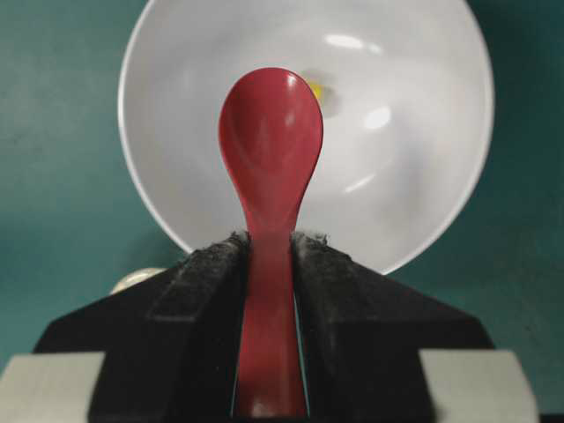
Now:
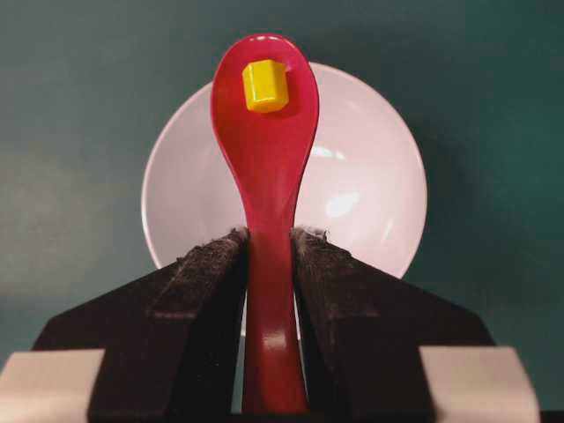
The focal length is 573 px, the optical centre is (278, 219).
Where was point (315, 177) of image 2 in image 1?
[352, 16]
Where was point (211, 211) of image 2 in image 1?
[215, 74]
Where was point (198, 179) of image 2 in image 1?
[194, 32]
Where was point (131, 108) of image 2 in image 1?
out of view
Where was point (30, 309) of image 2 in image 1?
[26, 193]
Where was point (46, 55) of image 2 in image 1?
out of view
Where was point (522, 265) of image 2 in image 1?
out of view
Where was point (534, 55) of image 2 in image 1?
out of view
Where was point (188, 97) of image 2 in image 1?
out of view
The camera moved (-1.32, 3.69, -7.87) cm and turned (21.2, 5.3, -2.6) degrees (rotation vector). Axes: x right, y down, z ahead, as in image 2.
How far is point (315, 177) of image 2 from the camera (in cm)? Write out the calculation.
Match in image 1: (352, 16)
Lens distortion: small
With the camera's turn undone = (352, 16) rotated by (-21.2, -5.3, 2.6) degrees = (299, 239)
Disparity in y = 239 - 177 = 62 px
Pixels from centre = 239 - 219 = 20 px
Depth = (focal length * move down - pixels from centre * move ahead) / disparity = (573 * 3.69 - 20 * (-7.87)) / 62 = (2114.37 - (-157.4)) / 62 = 2271.77 / 62 = 36.6 cm
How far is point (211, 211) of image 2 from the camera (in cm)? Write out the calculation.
Match in image 1: (215, 74)
Lens distortion: small
With the camera's turn undone = (215, 74) rotated by (-21.2, -5.3, 2.6) degrees = (164, 285)
Disparity in y = 285 - 211 = 74 px
Pixels from centre = 285 - 219 = 66 px
Depth = (focal length * move down - pixels from centre * move ahead) / disparity = (573 * 3.69 - 66 * (-7.87)) / 74 = (2114.37 - (-519.42)) / 74 = 2633.79 / 74 = 35.6 cm
